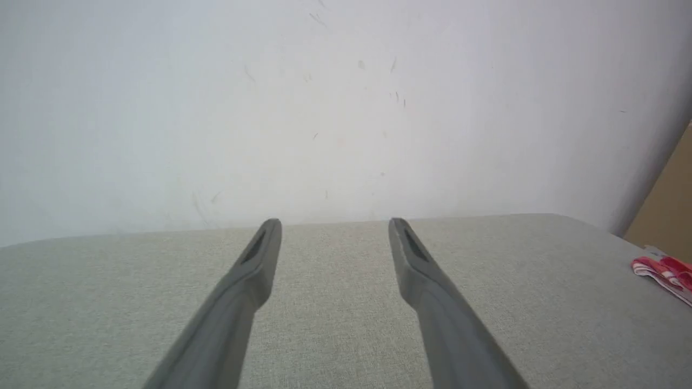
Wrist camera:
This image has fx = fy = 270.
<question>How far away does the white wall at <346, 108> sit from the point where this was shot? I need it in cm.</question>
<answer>approximately 50.0 centimeters</answer>
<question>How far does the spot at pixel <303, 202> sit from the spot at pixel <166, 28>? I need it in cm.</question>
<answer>approximately 37.3 centimeters</answer>
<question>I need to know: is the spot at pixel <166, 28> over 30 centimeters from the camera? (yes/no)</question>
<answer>yes</answer>
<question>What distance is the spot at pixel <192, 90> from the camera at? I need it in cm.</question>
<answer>approximately 43.0 centimeters</answer>
